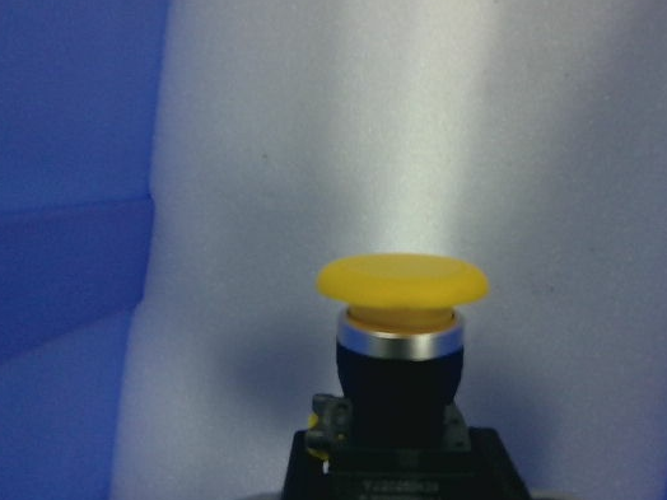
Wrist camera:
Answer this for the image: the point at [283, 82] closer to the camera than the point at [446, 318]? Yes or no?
No
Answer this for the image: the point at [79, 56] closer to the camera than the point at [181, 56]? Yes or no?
Yes
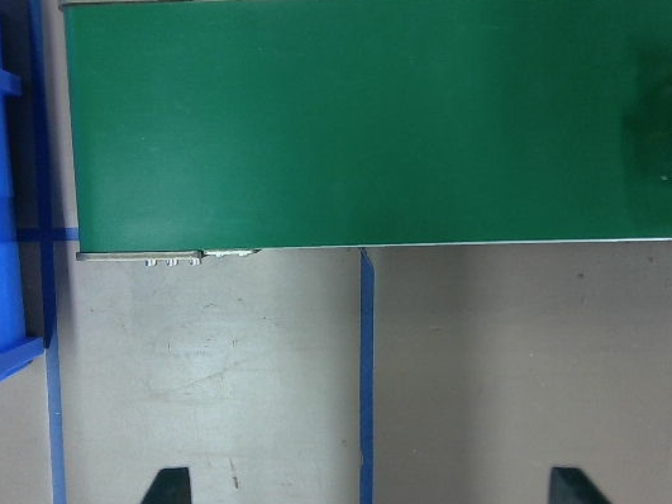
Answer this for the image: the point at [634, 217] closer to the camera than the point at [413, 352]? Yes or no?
Yes
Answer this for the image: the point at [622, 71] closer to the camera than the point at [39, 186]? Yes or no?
Yes
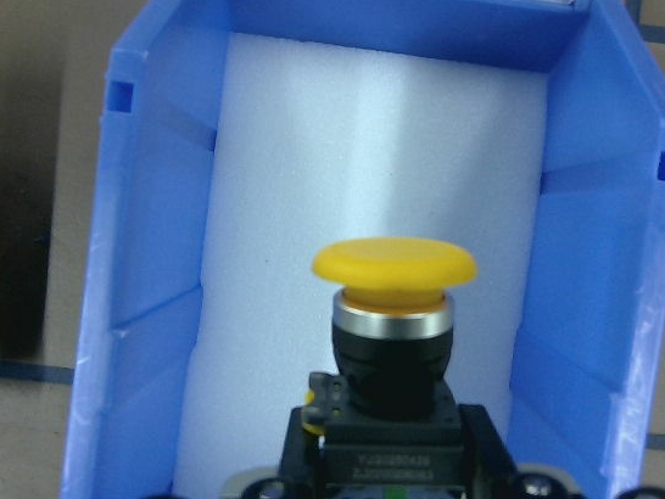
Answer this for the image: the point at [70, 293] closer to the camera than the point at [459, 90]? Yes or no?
No
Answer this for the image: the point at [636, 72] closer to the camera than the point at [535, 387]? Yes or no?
Yes
